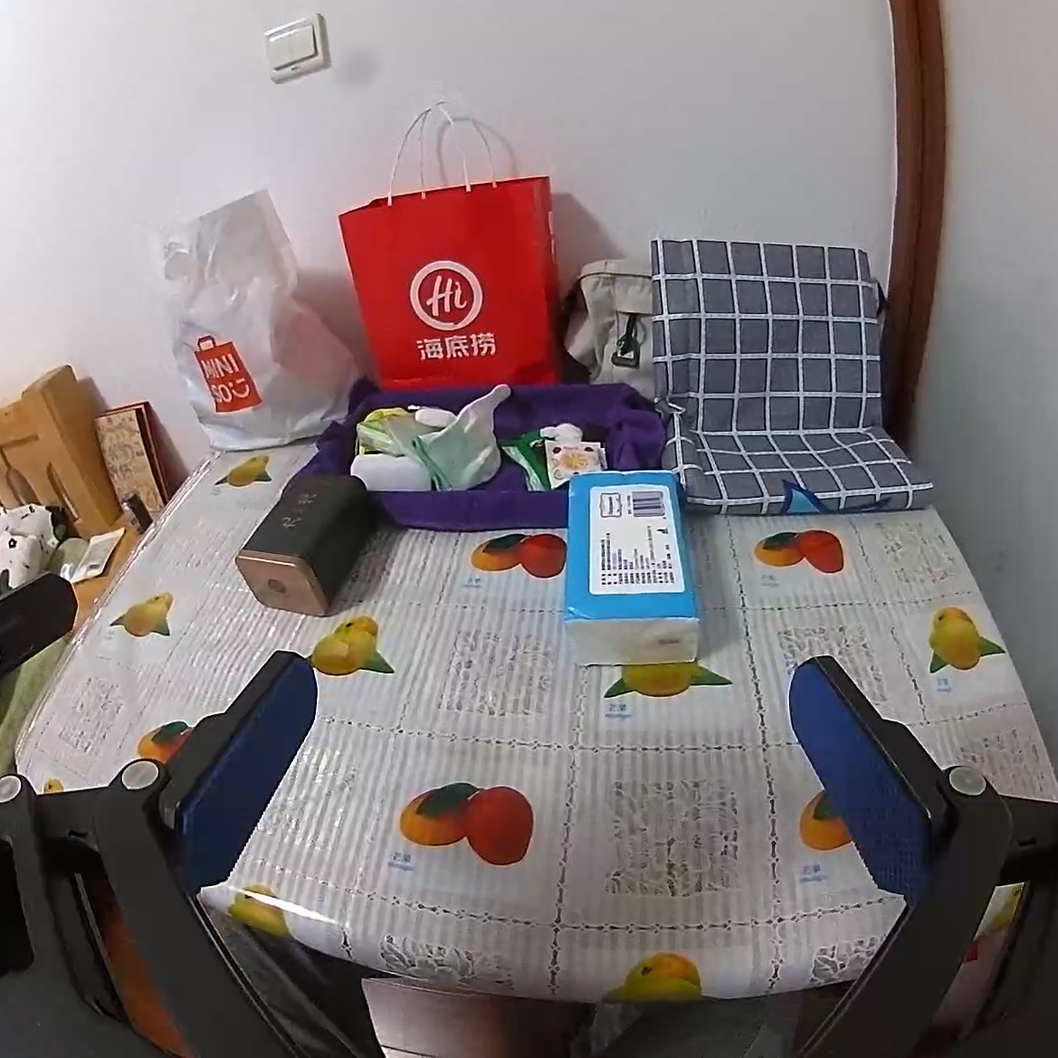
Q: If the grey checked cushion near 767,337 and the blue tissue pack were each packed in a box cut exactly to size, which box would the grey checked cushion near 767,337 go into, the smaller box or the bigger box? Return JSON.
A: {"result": "the bigger box"}
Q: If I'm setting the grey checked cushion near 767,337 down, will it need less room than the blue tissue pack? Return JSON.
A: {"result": "no"}
